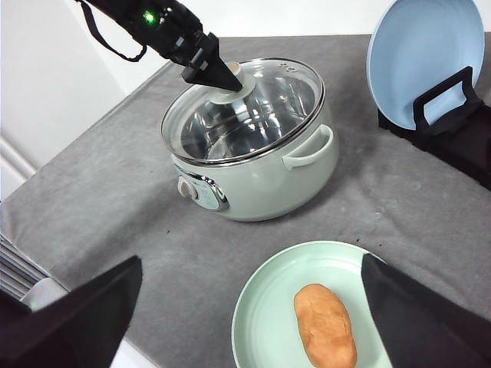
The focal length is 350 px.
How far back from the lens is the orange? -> not visible
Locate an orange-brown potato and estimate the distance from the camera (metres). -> (324, 326), 0.339 m
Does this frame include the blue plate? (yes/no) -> yes
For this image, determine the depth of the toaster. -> not found
